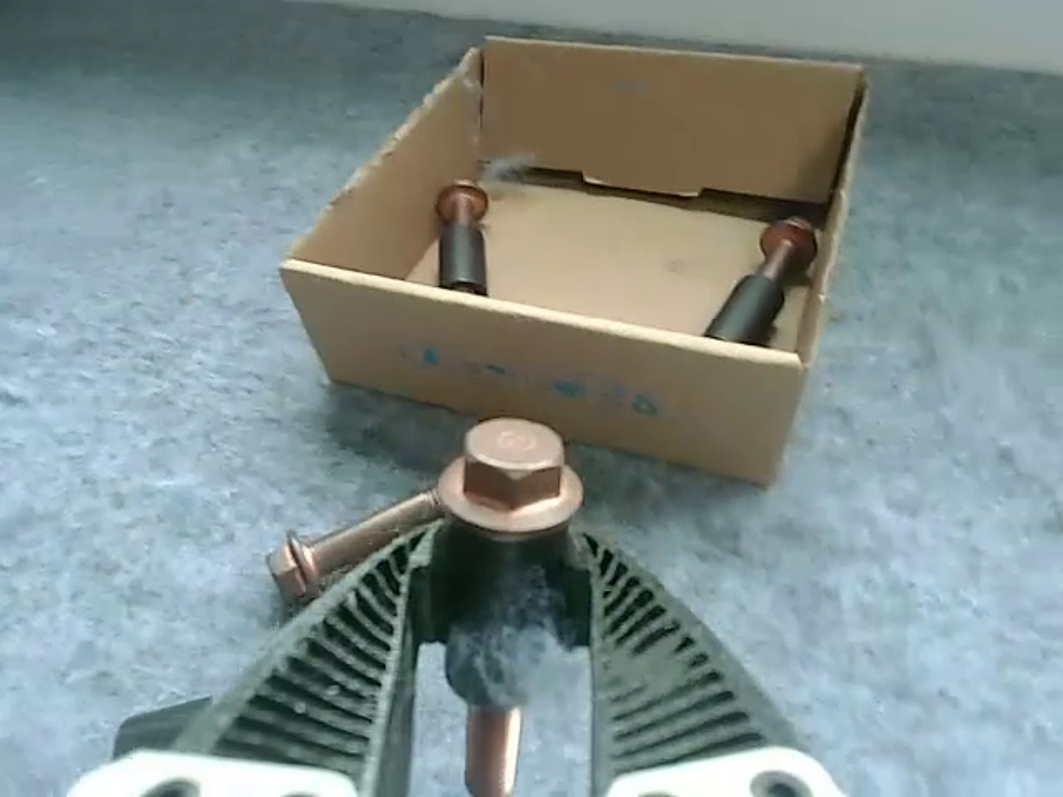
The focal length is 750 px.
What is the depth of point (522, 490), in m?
0.105
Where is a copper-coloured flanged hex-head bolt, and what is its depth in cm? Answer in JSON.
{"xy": [301, 565], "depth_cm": 19.6}
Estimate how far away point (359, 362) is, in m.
0.244
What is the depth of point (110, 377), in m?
0.269
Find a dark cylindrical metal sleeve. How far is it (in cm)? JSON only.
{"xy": [748, 316], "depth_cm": 24.1}
